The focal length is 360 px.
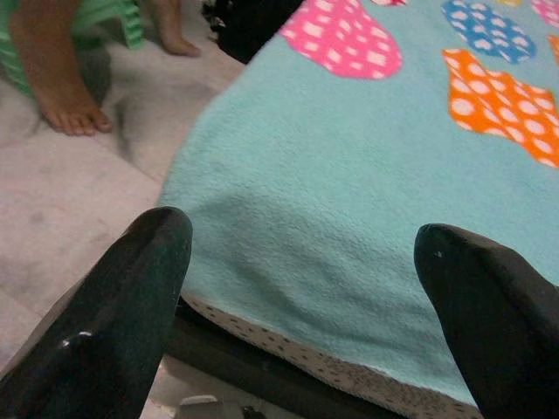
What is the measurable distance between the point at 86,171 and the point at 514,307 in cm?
75.1

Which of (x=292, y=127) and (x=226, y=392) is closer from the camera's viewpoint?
(x=292, y=127)

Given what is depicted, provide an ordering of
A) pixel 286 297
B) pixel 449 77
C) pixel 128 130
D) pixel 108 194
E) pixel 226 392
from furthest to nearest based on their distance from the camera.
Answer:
pixel 128 130
pixel 108 194
pixel 226 392
pixel 449 77
pixel 286 297

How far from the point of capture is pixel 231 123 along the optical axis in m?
0.224

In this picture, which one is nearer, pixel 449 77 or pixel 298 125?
pixel 298 125

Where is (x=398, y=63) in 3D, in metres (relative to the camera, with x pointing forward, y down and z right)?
(0.324, -0.135, 0.106)

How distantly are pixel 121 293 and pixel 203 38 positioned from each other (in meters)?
1.027

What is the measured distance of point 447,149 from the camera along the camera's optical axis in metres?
0.269

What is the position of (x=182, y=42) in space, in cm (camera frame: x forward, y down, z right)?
(87.3, -41.6, -24.9)

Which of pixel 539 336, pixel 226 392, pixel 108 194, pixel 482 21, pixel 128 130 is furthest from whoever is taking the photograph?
pixel 128 130

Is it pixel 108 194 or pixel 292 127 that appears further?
pixel 108 194

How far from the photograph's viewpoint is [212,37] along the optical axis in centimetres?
95.6

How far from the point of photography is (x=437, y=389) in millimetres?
219

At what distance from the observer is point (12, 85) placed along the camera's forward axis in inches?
29.64

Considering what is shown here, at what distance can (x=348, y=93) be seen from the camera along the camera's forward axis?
0.276m

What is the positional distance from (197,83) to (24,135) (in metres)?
0.380

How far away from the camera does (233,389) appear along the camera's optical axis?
20.49 inches

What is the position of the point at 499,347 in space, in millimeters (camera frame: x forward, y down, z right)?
(67, 26, 41)

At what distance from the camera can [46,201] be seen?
24.65 inches

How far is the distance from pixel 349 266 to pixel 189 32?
0.955 m

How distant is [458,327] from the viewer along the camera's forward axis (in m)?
0.081

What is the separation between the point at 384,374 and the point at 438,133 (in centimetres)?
18.2

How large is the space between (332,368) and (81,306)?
29.6 cm
